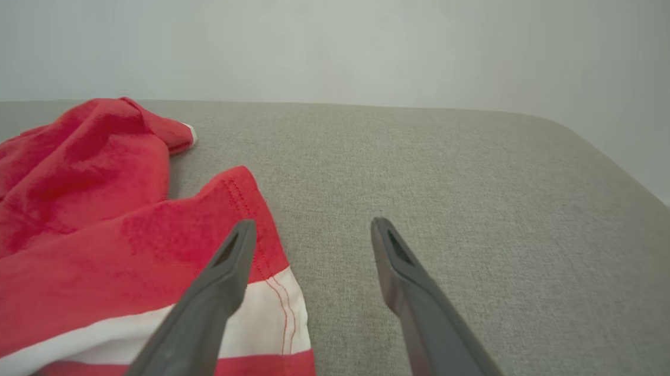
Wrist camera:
Pick the nearer of the point at (288, 244) and the point at (260, 11).
The point at (288, 244) is the nearer one.
How far away does the point at (179, 22) sit from the point where this was shot?
55.1 cm, roughly.
which one closer to camera, the point at (85, 6) or the point at (58, 209)?
Looks like the point at (58, 209).
What distance separates the point at (179, 22) from the point at (260, 11)?
They're about 15.5 cm apart.
How far are the point at (573, 33) and the point at (288, 244) from each other?
Close to 65.5 cm.
Estimate how far from the lens the point at (573, 33) is.
It's 54.4 cm away.
please estimate depth for the point at (285, 11)
Depth: 54.0 cm.
